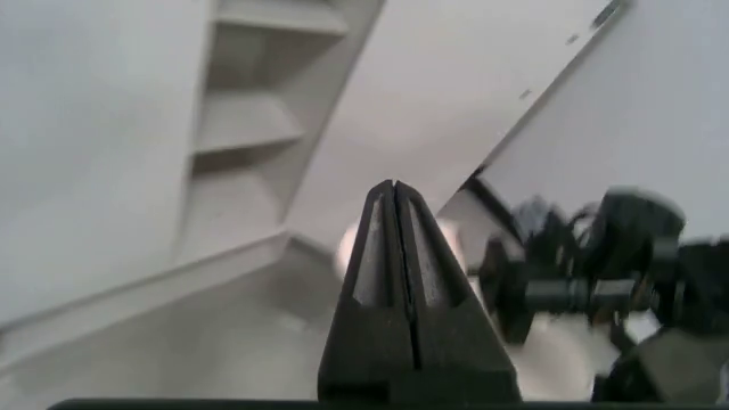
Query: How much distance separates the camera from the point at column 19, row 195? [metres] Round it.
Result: Around 0.39 metres.
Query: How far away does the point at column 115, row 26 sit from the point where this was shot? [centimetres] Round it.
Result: It's about 35 centimetres away.
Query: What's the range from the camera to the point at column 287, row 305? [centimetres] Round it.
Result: It's about 102 centimetres away.
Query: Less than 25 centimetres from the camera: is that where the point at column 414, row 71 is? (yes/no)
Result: no
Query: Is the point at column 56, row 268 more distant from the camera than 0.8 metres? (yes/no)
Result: no
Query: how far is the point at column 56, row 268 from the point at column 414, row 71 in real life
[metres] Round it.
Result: Close to 0.58 metres.
